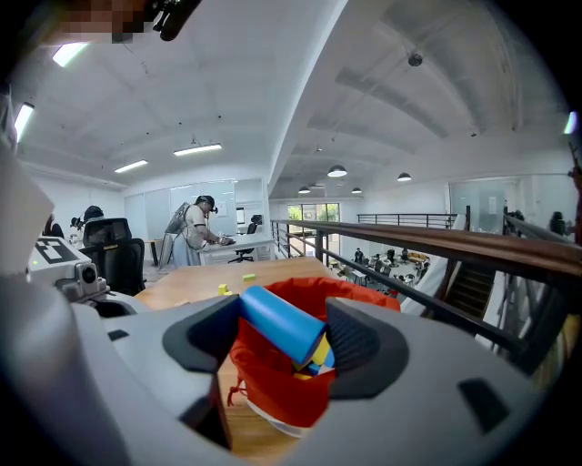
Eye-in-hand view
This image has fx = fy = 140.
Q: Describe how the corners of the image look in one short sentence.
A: The corners are darkened to black by the wide-angle lens.
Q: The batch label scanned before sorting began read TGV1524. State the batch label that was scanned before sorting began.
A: TGV1524
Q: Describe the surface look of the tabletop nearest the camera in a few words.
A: Light brown, wood-like
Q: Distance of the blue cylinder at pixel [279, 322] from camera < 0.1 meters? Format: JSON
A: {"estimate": true}
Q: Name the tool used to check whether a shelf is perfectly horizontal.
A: A spirit level
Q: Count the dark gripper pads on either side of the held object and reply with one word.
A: Two
